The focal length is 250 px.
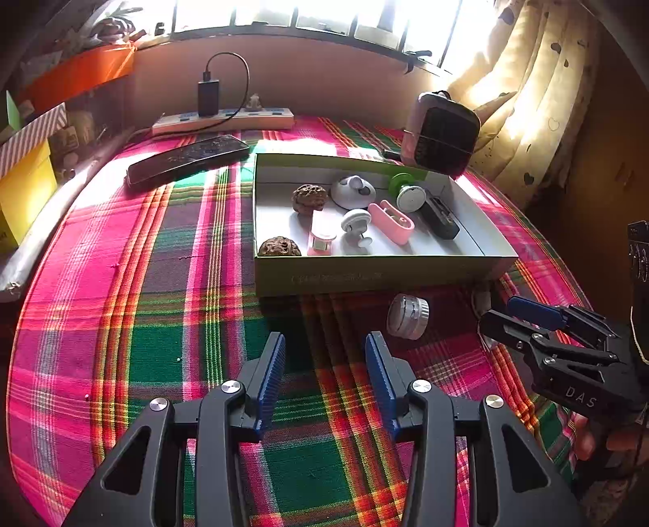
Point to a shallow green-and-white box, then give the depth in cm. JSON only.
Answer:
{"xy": [364, 275], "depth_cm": 15.8}

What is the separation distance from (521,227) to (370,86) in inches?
18.47

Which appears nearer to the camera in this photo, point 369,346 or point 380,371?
point 380,371

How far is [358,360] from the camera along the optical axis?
0.464ft

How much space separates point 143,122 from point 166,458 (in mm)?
657

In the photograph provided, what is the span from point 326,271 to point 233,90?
52.9cm

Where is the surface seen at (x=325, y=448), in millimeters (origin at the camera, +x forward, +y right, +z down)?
(105, 0, 88)

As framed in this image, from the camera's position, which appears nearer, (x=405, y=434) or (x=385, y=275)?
(x=405, y=434)

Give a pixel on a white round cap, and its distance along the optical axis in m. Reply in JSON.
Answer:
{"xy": [408, 316], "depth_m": 0.140}

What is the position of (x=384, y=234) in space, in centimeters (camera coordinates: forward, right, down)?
(22.1, 5.5, -3.7)

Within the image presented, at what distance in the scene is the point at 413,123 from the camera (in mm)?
297

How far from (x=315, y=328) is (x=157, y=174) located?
0.24 meters

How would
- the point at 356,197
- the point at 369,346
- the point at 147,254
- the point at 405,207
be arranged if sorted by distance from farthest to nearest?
the point at 405,207 → the point at 356,197 → the point at 147,254 → the point at 369,346

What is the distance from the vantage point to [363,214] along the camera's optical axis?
0.633 ft

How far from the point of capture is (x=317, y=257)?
0.14m

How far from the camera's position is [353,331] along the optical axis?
153 mm

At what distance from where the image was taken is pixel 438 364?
0.482ft

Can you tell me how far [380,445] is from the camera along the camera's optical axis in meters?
0.11

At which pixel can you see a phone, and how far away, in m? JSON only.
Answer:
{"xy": [186, 159], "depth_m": 0.242}

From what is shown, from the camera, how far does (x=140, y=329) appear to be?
123 millimetres
